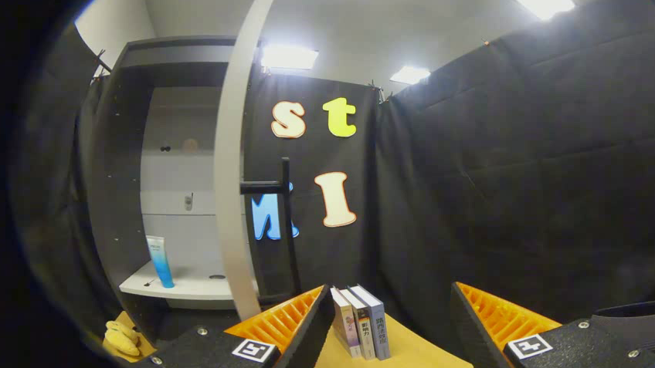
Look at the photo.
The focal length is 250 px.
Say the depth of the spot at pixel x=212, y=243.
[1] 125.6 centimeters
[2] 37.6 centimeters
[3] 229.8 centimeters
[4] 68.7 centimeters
[4]
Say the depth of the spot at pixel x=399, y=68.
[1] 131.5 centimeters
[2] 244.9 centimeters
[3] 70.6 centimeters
[2]
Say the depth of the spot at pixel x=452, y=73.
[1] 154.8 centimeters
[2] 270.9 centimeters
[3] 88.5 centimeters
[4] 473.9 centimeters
[3]
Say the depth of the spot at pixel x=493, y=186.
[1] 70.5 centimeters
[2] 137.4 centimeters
[1]
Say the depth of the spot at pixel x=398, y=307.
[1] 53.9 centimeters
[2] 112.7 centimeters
[2]
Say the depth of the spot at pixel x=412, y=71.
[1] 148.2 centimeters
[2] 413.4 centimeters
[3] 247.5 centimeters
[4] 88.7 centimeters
[3]
